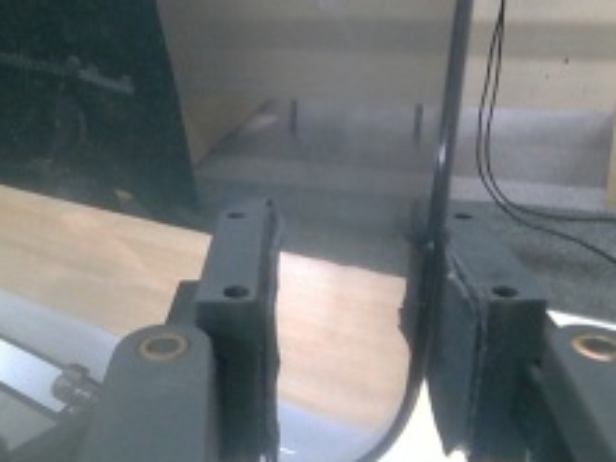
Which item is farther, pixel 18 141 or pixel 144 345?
pixel 18 141

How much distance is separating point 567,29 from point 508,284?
1217mm

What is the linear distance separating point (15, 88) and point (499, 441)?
156 mm

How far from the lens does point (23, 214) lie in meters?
0.18

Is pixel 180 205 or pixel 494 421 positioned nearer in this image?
pixel 494 421

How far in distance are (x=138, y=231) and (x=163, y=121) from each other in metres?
0.04

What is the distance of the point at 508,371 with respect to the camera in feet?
0.26

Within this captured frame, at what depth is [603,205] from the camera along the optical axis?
1.36m

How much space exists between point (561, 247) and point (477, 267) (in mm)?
1318

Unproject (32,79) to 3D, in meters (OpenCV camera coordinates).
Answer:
(-0.077, -0.042, 0.166)

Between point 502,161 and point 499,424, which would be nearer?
point 499,424

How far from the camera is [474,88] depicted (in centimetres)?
128.2

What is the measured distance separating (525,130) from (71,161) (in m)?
1.26

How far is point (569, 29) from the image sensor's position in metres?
1.14

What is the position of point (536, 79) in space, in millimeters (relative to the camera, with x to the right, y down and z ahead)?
(456, -304, 1219)

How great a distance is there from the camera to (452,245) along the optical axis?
0.09m

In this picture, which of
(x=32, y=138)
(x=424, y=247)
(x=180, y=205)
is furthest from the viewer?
(x=32, y=138)

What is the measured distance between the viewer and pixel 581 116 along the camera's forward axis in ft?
4.10

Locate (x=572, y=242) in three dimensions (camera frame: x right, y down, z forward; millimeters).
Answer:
(561, 23, 1306)

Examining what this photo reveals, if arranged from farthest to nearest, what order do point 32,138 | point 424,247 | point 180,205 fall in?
point 32,138 → point 180,205 → point 424,247

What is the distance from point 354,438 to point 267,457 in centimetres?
3.9

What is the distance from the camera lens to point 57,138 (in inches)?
6.54

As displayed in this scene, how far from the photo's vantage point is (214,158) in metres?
0.13
